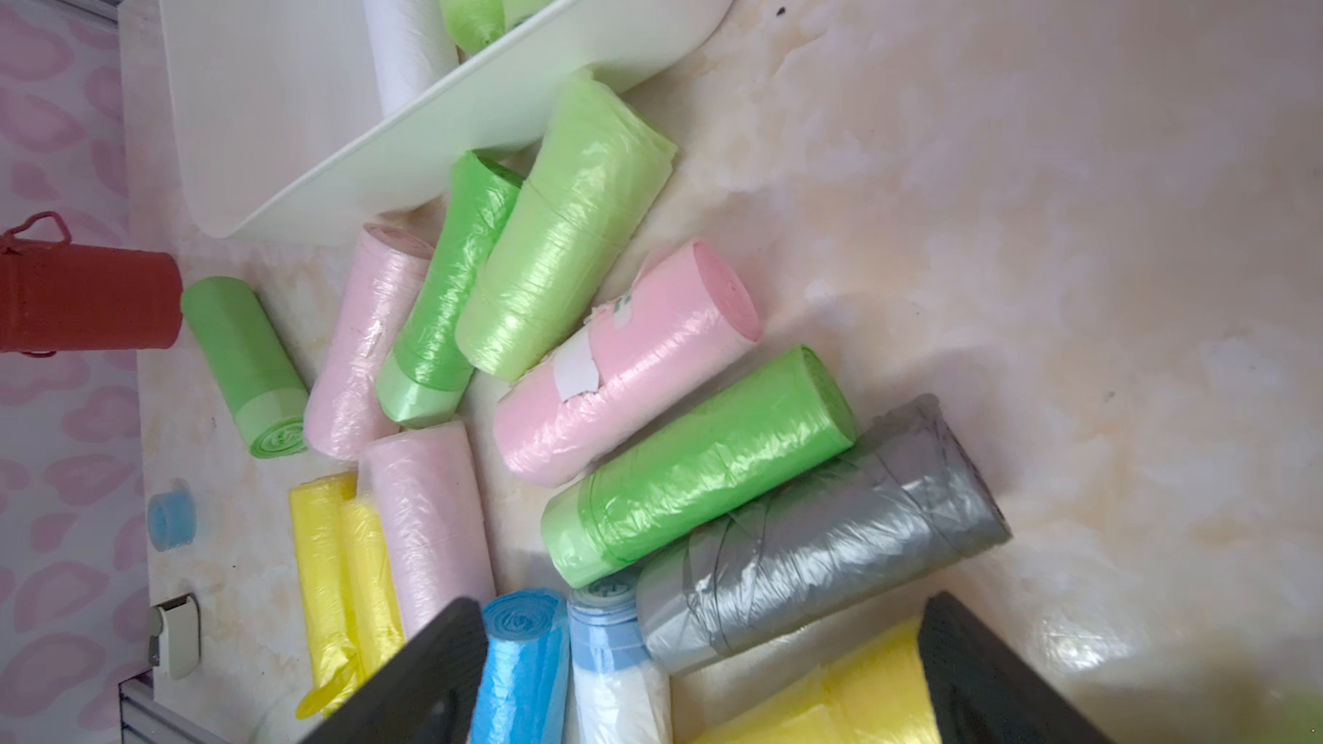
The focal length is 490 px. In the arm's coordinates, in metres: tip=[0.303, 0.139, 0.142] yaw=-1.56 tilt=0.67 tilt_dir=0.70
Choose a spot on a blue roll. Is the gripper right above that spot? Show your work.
Blue roll: pixel (524, 672)
Going straight down, the gripper lands at: (811, 502)
Gap right in the picture ≈ -0.146 m
Gap up in the picture ≈ -0.099 m
Picture right, in the arm's axes = (cos(yaw), sin(yaw)) = (cos(-1.56), sin(-1.56)) = (0.011, -1.000)
Picture up, in the arm's axes = (-sin(yaw), cos(yaw)) = (1.000, 0.011)
Move = gap right × picture right + gap up × picture up = -0.146 × (0.011, -1.000) + (-0.099) × (1.000, 0.011) = (-0.101, 0.145) m
Goal = tip + move = (0.303, 0.139) + (-0.101, 0.145) = (0.202, 0.284) m
Length of the move = √((-0.101)² + 0.145²) = 0.177 m
Lined up (within 0.02 m)? 0.177 ≥ 0.02, so no
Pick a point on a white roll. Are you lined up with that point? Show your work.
White roll: pixel (616, 695)
Going straight down, the gripper lands at: (811, 502)
Gap right in the picture ≈ -0.086 m
Gap up in the picture ≈ -0.089 m
Picture right, in the arm's axes = (cos(yaw), sin(yaw)) = (cos(-1.56), sin(-1.56)) = (0.011, -1.000)
Picture up, in the arm's axes = (-sin(yaw), cos(yaw)) = (1.000, 0.011)
Move = gap right × picture right + gap up × picture up = -0.086 × (0.011, -1.000) + (-0.089) × (1.000, 0.011) = (-0.090, 0.085) m
Goal = tip + move = (0.303, 0.139) + (-0.090, 0.085) = (0.213, 0.224) m
Length of the move = √((-0.090)² + 0.085²) = 0.124 m
Lined up (within 0.02 m)? 0.124 ≥ 0.02, so no
